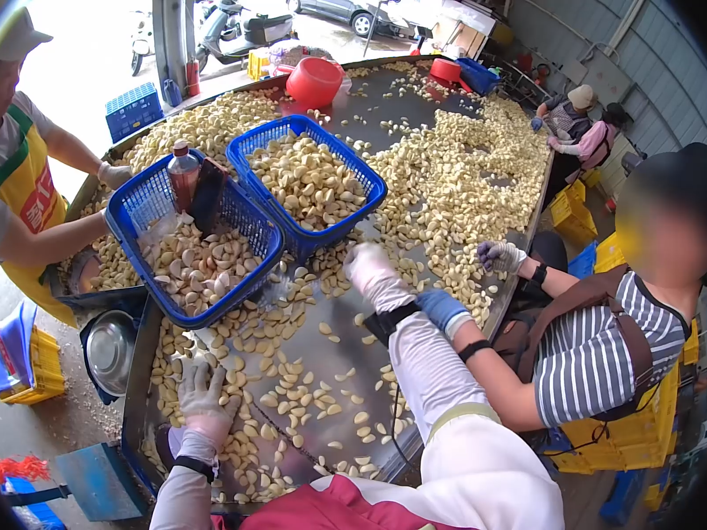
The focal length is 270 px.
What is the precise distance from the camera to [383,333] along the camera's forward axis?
0.434 meters

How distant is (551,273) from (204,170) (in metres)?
0.862

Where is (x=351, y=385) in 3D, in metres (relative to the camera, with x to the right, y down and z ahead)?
(-0.004, 0.315, 0.657)

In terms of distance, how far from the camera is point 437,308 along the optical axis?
523mm

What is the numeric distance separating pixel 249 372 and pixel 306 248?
0.932 ft

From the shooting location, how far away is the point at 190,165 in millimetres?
427

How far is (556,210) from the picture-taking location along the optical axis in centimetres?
224.5

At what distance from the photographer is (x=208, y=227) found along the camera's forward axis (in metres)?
0.489

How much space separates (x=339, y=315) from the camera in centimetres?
66.0

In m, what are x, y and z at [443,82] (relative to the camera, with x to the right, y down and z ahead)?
(0.610, -1.207, 1.419)

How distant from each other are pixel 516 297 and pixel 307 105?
99.5 centimetres

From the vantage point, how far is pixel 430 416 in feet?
1.114

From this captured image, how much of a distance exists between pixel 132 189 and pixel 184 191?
11.8 centimetres

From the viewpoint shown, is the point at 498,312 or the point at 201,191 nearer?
the point at 201,191

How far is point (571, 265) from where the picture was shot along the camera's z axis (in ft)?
4.437

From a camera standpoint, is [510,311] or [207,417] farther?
[510,311]

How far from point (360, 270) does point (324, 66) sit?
86.6 cm

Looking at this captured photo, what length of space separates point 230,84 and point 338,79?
2279 millimetres

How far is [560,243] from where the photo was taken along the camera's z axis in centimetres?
71.0

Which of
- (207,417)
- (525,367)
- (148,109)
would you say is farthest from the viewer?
(148,109)

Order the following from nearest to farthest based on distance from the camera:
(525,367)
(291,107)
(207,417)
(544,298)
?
1. (207,417)
2. (525,367)
3. (544,298)
4. (291,107)

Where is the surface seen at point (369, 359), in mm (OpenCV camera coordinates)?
(41, 237, 649)

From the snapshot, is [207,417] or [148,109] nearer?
[207,417]
